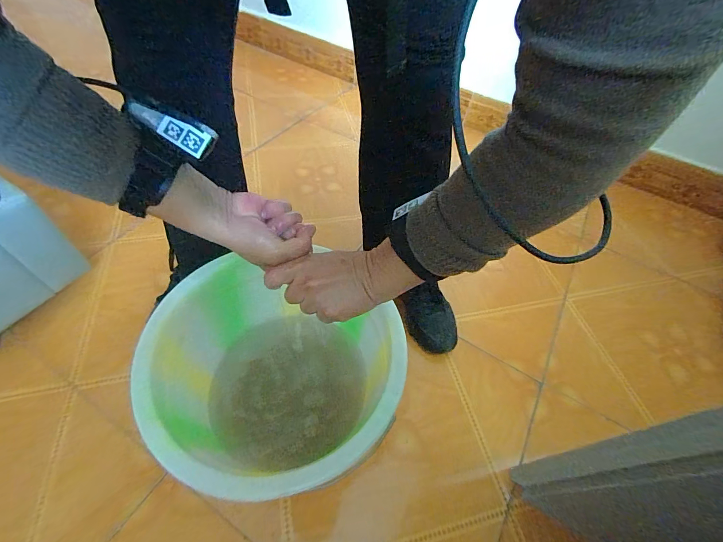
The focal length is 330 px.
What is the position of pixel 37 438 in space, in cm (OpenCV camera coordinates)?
(-55.4, 28.6, 56.5)

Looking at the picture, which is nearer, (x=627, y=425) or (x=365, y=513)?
(x=365, y=513)

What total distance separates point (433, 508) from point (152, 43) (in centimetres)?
78.6

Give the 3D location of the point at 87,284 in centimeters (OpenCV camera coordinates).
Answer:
(-60.6, 3.0, 73.3)

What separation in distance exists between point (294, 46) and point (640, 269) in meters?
1.588

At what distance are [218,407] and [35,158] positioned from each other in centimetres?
38.4

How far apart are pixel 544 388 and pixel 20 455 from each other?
95.9 centimetres

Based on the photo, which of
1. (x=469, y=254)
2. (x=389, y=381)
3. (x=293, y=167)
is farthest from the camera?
(x=293, y=167)

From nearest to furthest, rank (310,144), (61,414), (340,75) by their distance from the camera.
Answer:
(61,414) < (310,144) < (340,75)

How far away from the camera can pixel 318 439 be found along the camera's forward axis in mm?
477

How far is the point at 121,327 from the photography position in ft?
2.262

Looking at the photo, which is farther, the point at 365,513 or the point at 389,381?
the point at 365,513

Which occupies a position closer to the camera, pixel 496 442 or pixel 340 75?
pixel 496 442

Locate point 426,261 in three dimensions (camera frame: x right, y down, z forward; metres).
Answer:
(0.057, -0.008, 0.291)

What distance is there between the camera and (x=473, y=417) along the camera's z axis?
24.86 inches

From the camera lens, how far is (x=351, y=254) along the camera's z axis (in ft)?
1.188

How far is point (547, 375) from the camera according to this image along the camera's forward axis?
0.704m

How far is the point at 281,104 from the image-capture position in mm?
1399

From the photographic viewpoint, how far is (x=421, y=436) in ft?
1.993

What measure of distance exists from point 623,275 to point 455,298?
532 millimetres

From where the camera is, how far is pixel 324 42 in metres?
1.412

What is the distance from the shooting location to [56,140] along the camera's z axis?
0.789ft

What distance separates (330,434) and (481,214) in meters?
0.388
